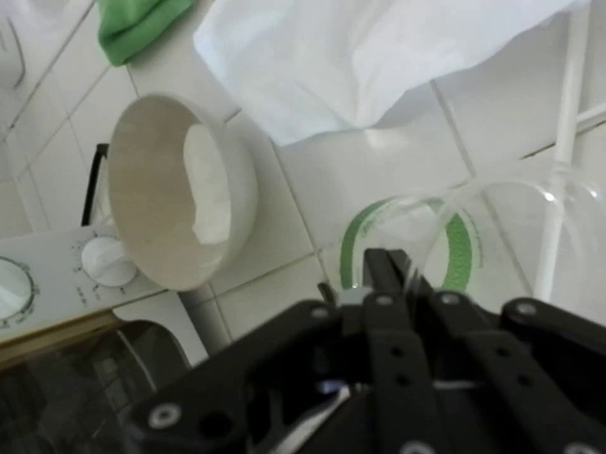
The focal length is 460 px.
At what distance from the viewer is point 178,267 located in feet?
1.042

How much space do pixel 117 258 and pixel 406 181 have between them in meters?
0.209

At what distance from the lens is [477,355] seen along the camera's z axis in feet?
0.313

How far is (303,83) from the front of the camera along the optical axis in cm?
26.4

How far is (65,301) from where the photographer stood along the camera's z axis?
30.0 centimetres

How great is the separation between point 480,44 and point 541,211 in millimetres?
83

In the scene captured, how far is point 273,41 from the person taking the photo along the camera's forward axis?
0.849 feet

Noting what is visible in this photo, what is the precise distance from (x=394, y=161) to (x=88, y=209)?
31.8 centimetres

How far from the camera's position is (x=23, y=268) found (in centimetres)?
29.4

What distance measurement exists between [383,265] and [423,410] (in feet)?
0.253

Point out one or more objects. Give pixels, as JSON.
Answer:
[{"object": "transparent green-banded container", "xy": [459, 248]}]

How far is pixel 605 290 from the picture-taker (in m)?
0.207

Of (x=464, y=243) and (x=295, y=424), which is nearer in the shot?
(x=295, y=424)

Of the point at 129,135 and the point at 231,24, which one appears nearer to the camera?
the point at 231,24

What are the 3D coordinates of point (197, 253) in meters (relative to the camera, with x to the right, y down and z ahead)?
(-0.075, 0.019, 0.329)

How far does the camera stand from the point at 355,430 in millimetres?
83

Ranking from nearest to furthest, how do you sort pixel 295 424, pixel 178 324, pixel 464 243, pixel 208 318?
pixel 295 424 → pixel 464 243 → pixel 178 324 → pixel 208 318

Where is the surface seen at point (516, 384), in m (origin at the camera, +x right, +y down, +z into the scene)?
(0.040, 0.030, 0.087)
